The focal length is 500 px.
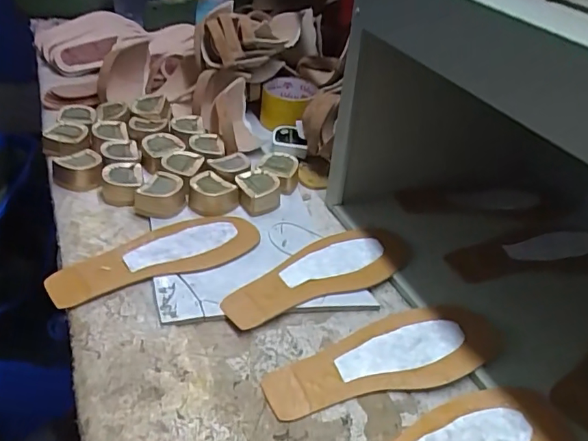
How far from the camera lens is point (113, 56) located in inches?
30.73

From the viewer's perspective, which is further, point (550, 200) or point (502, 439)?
point (550, 200)

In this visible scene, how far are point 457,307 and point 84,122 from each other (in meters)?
0.512

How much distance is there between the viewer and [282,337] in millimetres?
447

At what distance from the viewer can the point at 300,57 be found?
2.449ft

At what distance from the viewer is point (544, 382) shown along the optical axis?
0.415 metres

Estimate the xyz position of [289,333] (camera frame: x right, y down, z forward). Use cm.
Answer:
(-0.4, 10.2, 45.1)

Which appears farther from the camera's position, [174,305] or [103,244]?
[103,244]

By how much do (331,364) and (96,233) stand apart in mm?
283

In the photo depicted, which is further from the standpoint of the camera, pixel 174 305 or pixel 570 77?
pixel 570 77

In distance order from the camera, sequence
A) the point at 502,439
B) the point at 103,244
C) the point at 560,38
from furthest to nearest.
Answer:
the point at 560,38
the point at 103,244
the point at 502,439

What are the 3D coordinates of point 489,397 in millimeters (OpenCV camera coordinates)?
(157, 142, 402)

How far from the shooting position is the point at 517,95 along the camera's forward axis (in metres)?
0.618

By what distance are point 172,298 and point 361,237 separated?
0.686 feet

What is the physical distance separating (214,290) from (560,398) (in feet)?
1.014

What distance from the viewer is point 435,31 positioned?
1.623 ft

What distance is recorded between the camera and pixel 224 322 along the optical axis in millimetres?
450

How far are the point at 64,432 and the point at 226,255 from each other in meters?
0.213

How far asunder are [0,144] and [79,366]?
1070 mm

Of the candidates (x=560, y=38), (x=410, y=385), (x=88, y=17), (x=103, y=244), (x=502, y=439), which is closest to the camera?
(x=502, y=439)

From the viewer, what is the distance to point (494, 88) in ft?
1.974

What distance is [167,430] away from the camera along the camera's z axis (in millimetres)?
368

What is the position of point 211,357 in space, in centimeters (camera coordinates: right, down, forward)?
(-7.0, 11.6, 42.5)
